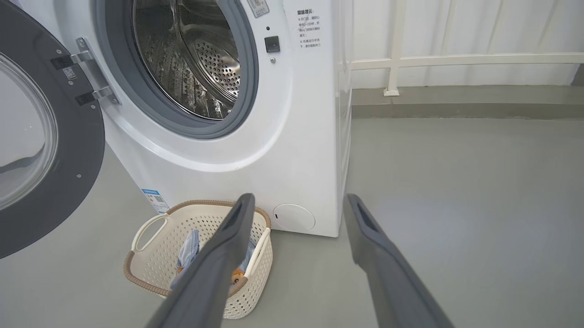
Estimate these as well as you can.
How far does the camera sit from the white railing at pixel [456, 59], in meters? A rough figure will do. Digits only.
0.92
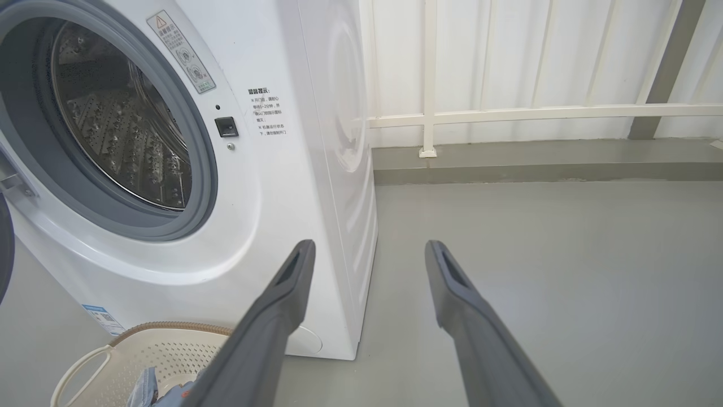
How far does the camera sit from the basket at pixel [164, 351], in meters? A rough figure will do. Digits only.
0.51
